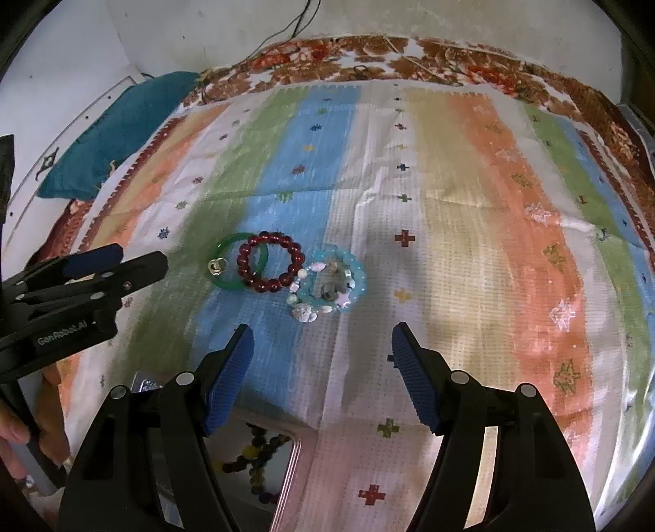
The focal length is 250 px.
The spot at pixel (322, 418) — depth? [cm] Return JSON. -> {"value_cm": 17.2}
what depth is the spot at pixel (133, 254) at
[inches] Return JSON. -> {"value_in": 11.8}
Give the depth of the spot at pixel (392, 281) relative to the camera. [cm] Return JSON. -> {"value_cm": 21.9}
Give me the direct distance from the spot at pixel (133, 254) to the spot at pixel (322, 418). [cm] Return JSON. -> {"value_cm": 34.5}
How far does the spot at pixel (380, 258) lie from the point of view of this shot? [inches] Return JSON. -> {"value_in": 9.2}
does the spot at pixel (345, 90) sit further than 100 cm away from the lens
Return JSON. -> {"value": false}
